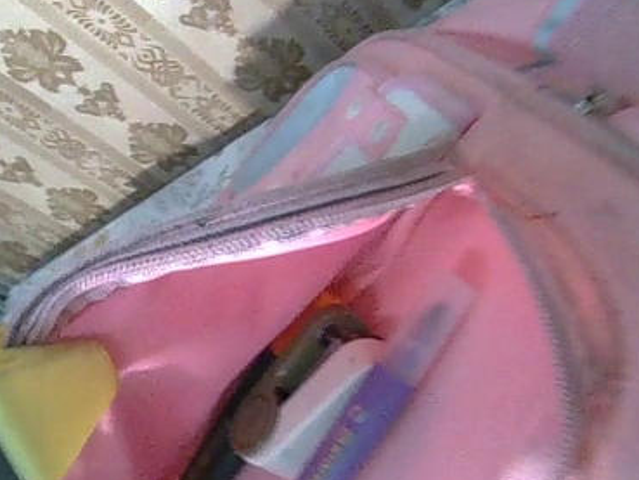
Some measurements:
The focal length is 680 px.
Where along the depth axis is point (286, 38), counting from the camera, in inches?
21.7 in
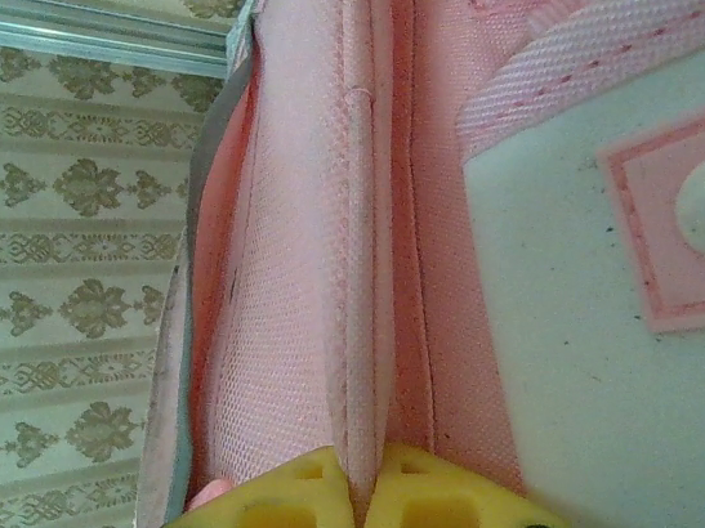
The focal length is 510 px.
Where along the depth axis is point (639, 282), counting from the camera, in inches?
2.6 in
